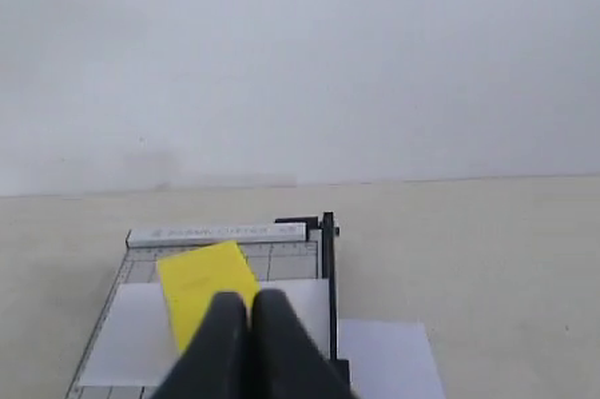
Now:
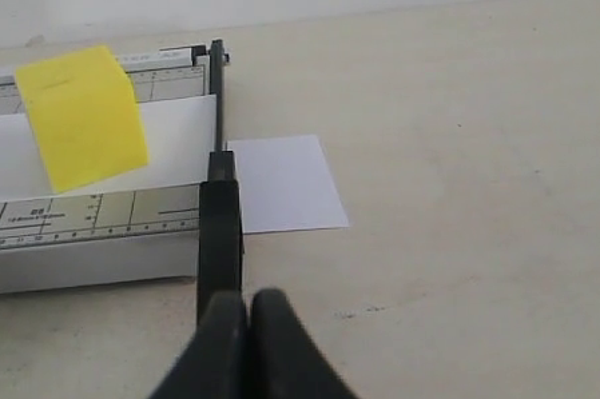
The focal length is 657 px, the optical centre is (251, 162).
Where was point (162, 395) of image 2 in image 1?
on the gripper
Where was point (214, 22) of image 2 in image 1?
[322, 178]
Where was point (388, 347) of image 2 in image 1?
out of view
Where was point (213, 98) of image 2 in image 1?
[326, 283]
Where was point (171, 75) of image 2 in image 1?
[287, 250]
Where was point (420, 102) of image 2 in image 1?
[525, 292]
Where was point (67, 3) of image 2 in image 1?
[192, 157]
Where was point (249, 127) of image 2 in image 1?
[357, 305]
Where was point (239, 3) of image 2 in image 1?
[348, 163]
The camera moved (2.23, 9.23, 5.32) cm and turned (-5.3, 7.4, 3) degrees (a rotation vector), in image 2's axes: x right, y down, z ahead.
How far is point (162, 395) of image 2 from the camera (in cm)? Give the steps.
In image 1: it moves with the camera, so can't triangulate
Depth by eye ≈ 8.2 cm
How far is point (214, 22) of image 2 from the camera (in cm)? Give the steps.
In image 1: (322, 178)
Lens distortion: small
With the camera's turn undone = (322, 178) rotated by (5.3, -7.4, -3) degrees = (236, 116)
Shift in y = 116 - 22 = 94 px
Pixels from centre = 116 - 162 = -46 px
Depth = (focal length * move down - pixels from centre * move ahead) / shift = (657 * 9.23 - (-46) * 5.32) / 94 = (6064.11 - (-244.72)) / 94 = 6308.83 / 94 = 67.1 cm
